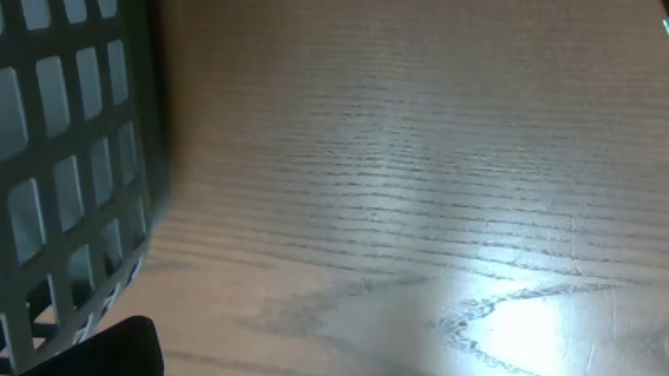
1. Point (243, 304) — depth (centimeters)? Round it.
34 centimeters
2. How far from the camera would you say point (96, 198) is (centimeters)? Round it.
23 centimeters
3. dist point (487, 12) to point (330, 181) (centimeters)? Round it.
12 centimeters
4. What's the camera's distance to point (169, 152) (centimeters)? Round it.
31 centimeters
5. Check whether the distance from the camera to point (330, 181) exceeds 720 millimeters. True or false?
false
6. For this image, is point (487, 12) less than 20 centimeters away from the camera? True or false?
false
